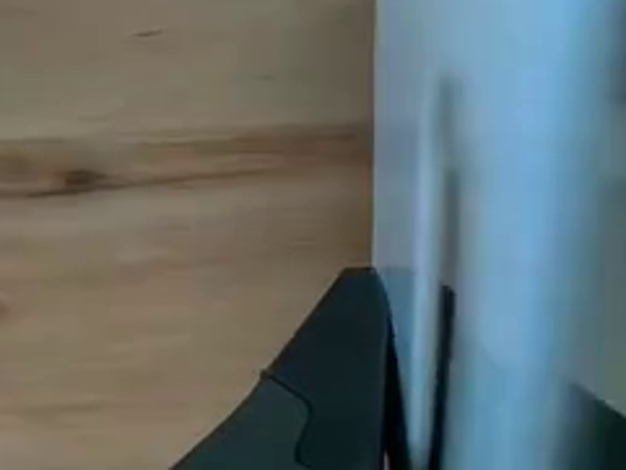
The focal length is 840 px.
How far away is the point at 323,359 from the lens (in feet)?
0.257

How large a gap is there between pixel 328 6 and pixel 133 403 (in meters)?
0.078

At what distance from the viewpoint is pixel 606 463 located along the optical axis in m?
0.062

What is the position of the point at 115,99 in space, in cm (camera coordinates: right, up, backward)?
(-3.0, 2.1, -12.8)

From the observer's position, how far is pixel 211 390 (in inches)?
6.05

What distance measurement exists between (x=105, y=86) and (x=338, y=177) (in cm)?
3.9

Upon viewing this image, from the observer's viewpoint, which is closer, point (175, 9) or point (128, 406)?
point (175, 9)

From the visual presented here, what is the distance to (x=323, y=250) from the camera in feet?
0.467

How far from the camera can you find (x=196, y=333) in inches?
5.83

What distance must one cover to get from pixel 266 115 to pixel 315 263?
28 millimetres

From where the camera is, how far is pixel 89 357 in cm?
14.8

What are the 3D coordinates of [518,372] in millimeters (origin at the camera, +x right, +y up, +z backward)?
(18, -12, -75)

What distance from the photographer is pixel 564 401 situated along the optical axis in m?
0.072

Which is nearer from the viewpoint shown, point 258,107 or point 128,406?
point 258,107

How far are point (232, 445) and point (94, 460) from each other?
10.3 centimetres

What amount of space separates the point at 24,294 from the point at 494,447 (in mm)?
97

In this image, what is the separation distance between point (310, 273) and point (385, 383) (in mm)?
68

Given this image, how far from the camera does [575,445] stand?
6.5cm

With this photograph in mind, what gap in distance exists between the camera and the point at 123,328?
0.146m

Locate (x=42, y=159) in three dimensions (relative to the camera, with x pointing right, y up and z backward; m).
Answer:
(-0.042, 0.012, -0.131)
